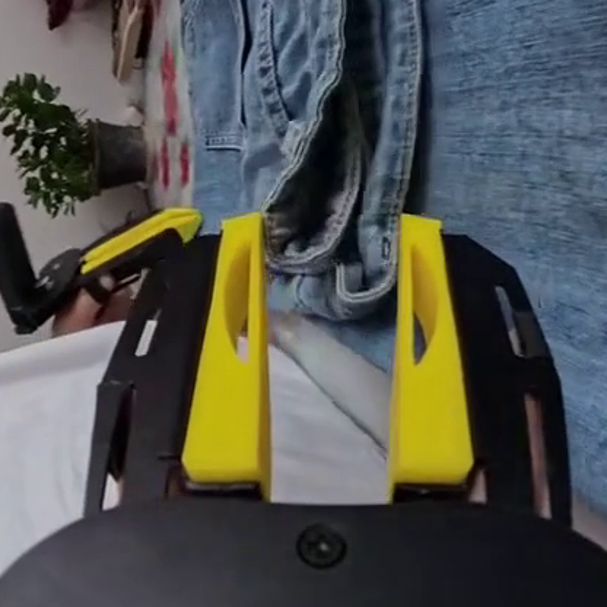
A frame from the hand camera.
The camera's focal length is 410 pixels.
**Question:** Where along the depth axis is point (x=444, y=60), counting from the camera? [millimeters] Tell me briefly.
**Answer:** About 133 mm.

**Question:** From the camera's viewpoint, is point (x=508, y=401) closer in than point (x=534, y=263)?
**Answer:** yep

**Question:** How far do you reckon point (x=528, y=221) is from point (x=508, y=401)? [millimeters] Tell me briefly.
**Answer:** I'd say 79 mm.

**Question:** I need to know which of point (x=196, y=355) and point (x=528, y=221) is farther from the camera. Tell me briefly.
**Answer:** Point (x=528, y=221) is the more distant one.

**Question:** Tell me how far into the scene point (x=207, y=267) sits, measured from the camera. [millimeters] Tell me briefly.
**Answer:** About 100 mm from the camera.

